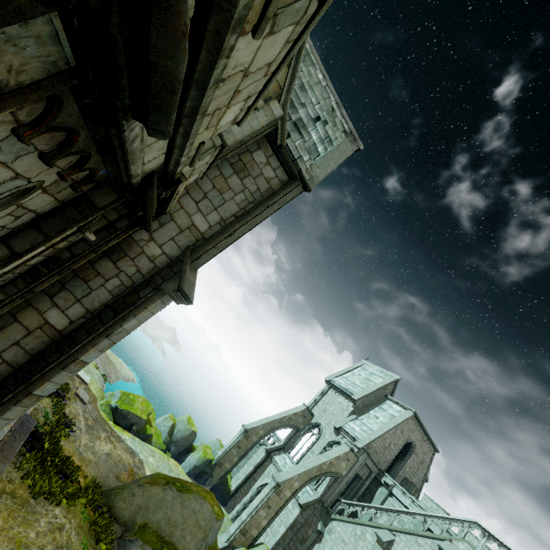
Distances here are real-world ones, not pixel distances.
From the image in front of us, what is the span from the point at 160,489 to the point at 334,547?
48.0ft

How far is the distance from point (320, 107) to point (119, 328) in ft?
36.9

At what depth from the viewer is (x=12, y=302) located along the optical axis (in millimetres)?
6523

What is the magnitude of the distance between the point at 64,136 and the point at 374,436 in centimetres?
2901

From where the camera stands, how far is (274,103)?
881 cm

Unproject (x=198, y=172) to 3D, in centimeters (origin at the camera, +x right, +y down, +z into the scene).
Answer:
(-185, -249, 668)

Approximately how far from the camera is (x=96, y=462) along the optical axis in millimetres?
14836

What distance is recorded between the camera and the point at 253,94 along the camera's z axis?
12.0 feet

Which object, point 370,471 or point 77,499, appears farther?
point 370,471

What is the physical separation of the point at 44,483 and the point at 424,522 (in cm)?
2213

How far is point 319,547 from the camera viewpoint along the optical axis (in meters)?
20.4

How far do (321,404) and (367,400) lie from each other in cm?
503

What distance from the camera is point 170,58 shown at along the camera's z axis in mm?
991

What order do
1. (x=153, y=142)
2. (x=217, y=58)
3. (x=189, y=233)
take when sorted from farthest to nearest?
(x=189, y=233)
(x=153, y=142)
(x=217, y=58)

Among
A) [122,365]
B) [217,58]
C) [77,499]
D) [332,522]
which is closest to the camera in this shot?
[217,58]

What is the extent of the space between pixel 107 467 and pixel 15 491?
653 cm

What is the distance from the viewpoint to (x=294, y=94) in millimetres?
10484

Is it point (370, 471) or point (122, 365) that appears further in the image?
point (122, 365)

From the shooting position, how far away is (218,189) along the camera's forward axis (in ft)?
28.9

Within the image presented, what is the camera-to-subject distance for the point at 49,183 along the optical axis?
2.94 metres

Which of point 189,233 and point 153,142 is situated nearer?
point 153,142

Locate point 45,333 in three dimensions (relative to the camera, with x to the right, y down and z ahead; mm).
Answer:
(-5946, 1523, 7113)

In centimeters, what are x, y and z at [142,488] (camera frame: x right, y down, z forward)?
(-673, 1082, 1394)
